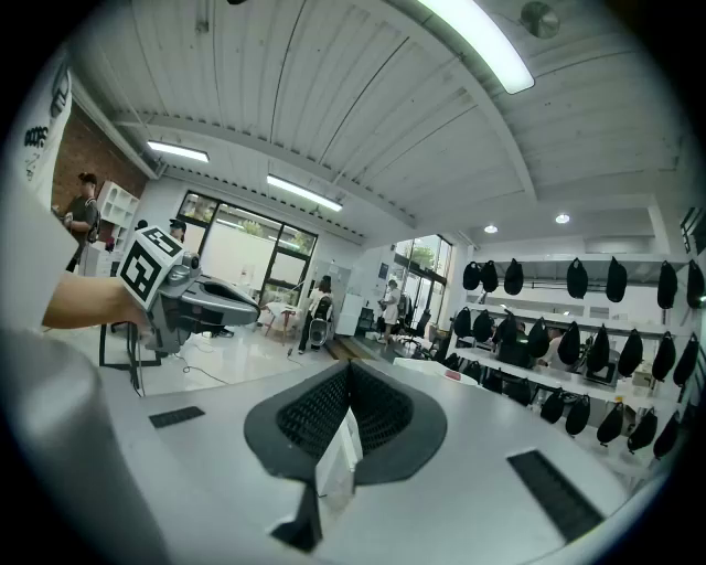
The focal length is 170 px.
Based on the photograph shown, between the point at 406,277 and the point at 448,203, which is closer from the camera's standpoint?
the point at 448,203

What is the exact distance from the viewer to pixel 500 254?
16.645 ft

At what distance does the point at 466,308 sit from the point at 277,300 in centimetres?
387.7

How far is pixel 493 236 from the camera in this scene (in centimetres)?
511.0

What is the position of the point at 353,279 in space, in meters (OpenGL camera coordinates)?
(-0.012, -0.031, -4.298)

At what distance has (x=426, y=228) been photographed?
105.12 inches

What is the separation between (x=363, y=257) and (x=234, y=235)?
128.68 inches

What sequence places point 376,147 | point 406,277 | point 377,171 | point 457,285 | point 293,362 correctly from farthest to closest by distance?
point 457,285
point 406,277
point 293,362
point 377,171
point 376,147

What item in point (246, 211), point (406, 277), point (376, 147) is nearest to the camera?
point (376, 147)

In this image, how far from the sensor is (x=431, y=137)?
124.1 cm

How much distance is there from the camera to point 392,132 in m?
1.330

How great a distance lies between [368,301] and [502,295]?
14.520 ft

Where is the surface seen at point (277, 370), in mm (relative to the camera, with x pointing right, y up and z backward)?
(-1087, -1304, -2078)

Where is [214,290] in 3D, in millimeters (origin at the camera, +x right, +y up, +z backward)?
(-205, -18, -203)

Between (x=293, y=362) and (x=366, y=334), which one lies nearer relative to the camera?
(x=293, y=362)

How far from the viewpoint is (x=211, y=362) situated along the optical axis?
1.608 metres

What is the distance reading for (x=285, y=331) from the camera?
10.257 ft

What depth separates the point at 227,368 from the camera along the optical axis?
1674 mm

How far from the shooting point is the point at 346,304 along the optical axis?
381.9 cm

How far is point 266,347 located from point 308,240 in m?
2.680

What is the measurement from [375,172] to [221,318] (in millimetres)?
2376

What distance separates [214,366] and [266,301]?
2298 mm

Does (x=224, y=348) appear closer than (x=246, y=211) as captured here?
Yes
